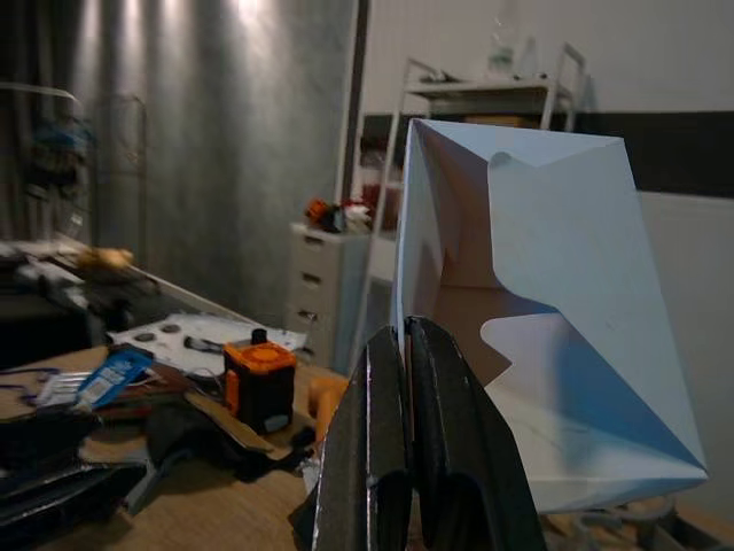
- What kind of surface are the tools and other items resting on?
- A cluttered wooden tabletop
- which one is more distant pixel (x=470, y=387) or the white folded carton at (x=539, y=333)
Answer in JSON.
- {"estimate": "white folded carton at (x=539, y=333)"}
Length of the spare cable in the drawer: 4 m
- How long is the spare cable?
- The spare cable is 4 m long.
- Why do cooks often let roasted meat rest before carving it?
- Resting helps the meat keep more of its juices when it is cut.
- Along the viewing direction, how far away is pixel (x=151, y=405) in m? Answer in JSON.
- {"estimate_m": 0.538}
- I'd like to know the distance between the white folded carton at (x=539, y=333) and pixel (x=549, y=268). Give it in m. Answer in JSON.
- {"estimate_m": 0.024}
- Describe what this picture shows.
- A dark gripper holds up an open white box in a dim room, with assorted items scattered around it and a drawer unit and shelf behind.
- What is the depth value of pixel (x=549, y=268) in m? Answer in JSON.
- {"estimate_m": 0.131}
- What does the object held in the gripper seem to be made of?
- Thin cardboard or stiff paper
